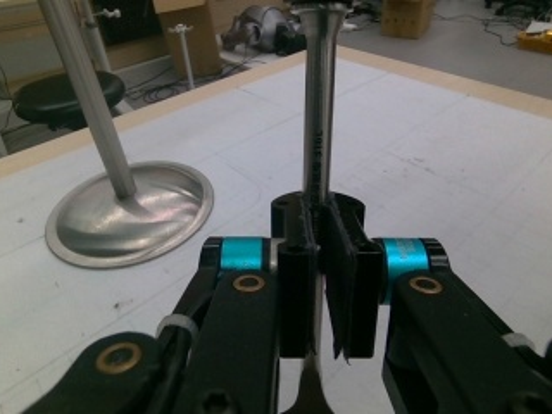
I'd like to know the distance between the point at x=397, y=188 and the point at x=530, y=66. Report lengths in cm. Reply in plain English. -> The real-world distance between the point at x=397, y=188 and the point at x=530, y=66 is approximately 241.3 cm.
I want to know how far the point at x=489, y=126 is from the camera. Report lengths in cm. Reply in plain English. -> The z-distance from the camera to the point at x=489, y=126 is 43.0 cm.
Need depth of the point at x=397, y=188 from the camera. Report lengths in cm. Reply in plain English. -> From the lens, the point at x=397, y=188 is about 34.9 cm away.
